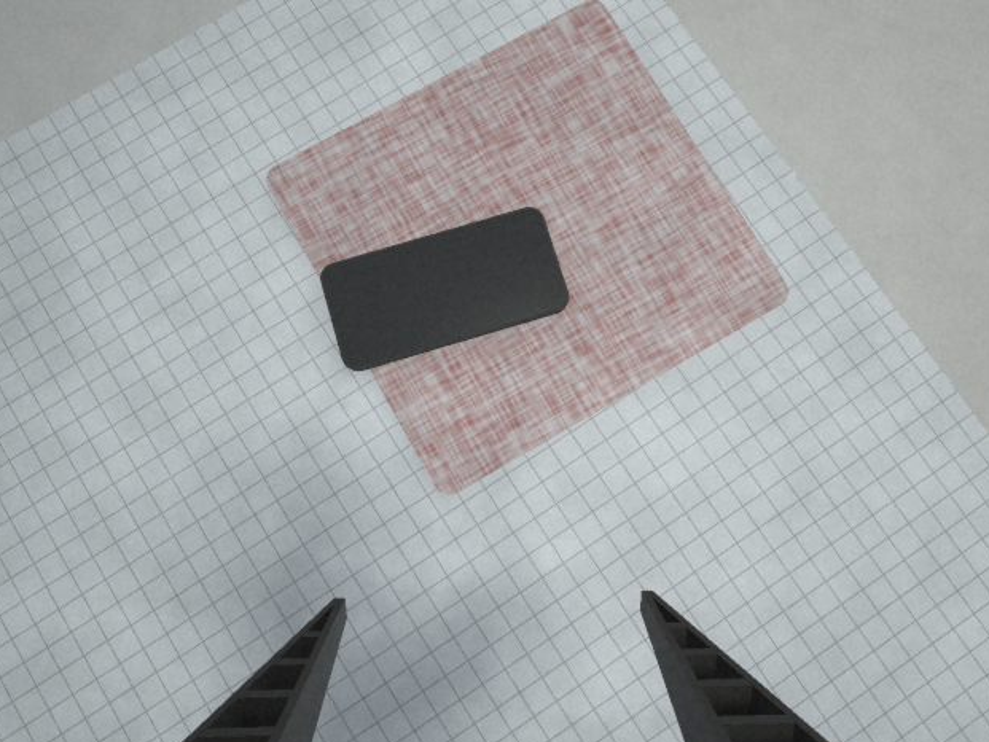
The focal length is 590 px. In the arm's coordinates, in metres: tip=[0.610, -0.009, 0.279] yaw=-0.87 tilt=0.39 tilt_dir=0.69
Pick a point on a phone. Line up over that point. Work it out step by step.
Phone: at (443, 288)
Going straight down, the gripper lands at: (489, 518)
Offset right in the picture: about -0.027 m
Offset up in the picture: about 0.151 m
Picture right, in the arm's axes = (cos(yaw), sin(yaw)) = (cos(-0.87), sin(-0.87)) = (0.645, -0.764)
Picture up, in the arm's axes = (-sin(yaw), cos(yaw)) = (0.764, 0.645)
Move = offset right * picture right + offset up * picture up = -0.027 * (0.645, -0.764) + 0.151 * (0.764, 0.645) = (0.098, 0.118) m
New position = tip + move = (0.610, -0.009) + (0.098, 0.118) = (0.708, 0.109) m
Distance to move = sqrt(0.098^2 + 0.118^2) = 0.153 m
Lined up before moving (within 0.02 m)? 0.153 >= 0.02, so no
